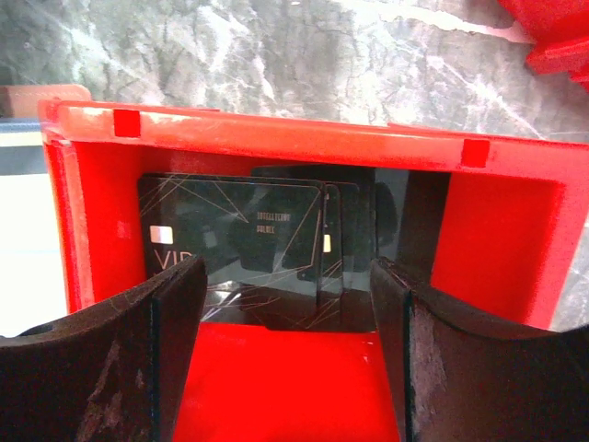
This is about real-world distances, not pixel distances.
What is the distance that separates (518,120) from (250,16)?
0.129 metres

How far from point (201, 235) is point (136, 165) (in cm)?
4.3

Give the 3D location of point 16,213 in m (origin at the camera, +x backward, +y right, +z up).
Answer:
(-0.174, -0.139, 0.003)

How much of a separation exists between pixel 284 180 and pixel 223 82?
52mm

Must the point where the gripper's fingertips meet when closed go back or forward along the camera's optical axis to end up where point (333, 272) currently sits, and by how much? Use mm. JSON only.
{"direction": "forward", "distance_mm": 22}

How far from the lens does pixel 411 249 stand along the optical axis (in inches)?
6.75

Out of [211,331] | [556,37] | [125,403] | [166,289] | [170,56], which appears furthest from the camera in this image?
[211,331]

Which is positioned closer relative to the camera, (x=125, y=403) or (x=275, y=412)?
(x=125, y=403)

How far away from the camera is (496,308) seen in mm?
120

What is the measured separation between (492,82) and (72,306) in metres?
0.205

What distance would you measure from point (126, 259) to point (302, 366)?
9.4 centimetres

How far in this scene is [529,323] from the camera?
10.5 centimetres

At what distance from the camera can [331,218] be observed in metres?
0.164

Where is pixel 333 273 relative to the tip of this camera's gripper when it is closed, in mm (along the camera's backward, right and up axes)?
(-22, 18, -9)

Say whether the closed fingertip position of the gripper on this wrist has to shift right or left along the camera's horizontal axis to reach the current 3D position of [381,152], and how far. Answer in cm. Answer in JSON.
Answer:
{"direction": "right", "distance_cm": 2.4}

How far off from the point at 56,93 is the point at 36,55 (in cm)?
1.7

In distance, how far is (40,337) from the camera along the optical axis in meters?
0.069

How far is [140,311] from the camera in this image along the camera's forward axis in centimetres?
9.0

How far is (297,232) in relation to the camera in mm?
164

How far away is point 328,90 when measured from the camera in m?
0.162

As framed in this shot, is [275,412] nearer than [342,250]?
Yes

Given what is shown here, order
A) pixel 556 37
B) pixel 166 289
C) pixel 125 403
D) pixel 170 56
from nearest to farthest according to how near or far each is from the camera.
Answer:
pixel 125 403, pixel 166 289, pixel 556 37, pixel 170 56

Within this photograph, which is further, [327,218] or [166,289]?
[327,218]

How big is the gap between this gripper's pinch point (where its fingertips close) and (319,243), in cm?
2.1

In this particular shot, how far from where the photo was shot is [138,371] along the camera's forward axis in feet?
0.272

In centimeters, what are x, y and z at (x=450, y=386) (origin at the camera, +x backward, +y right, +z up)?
(-6.7, 2.8, -3.2)

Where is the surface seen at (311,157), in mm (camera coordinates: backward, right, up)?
(-94, 3, 16)
